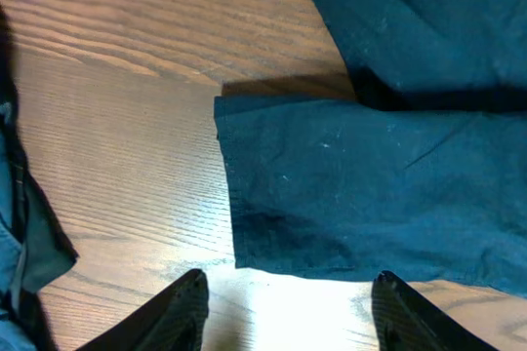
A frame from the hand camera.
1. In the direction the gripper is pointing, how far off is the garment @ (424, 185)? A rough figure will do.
~19cm
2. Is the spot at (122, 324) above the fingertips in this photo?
No
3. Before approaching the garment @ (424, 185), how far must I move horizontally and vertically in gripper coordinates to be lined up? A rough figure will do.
Right 12cm, down 7cm
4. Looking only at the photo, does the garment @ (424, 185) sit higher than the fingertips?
Yes
